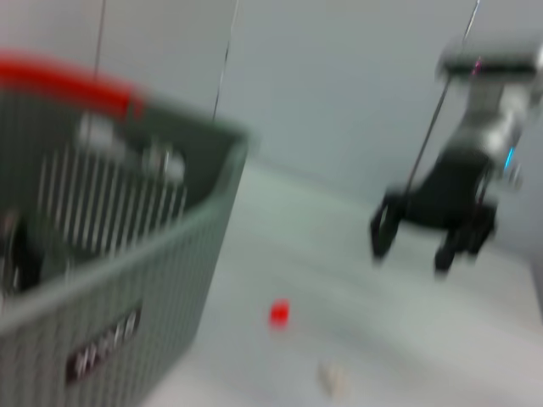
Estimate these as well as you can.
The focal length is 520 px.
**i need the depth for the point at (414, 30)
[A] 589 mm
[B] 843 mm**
B

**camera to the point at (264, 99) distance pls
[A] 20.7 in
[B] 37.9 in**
B

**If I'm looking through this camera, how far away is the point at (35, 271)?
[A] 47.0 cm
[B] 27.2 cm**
A

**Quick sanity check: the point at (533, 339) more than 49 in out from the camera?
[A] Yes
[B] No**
B

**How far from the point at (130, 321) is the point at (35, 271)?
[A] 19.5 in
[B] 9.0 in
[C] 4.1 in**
B

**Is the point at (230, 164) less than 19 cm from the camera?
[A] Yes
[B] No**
B

